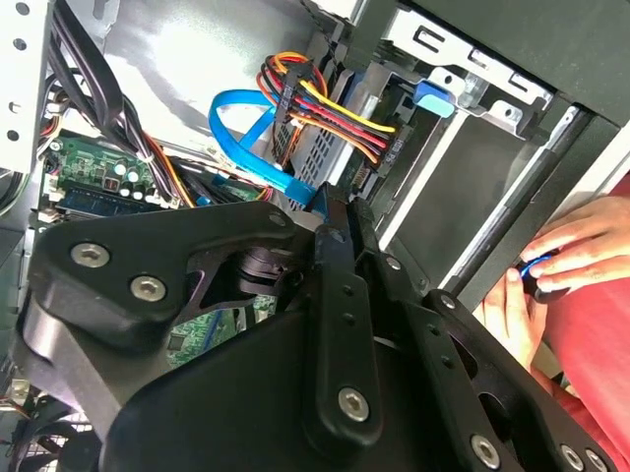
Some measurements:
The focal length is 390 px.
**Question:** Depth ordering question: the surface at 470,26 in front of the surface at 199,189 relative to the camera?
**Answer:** Yes

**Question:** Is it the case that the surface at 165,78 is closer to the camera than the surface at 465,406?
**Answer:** No

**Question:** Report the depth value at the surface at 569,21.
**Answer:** The camera is 140 mm from the surface at 569,21.

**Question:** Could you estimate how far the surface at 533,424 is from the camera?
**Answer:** 86 mm.

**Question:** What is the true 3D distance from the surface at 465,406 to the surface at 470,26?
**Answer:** 123 mm

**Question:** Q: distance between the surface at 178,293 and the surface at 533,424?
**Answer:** It comes to 82 mm.

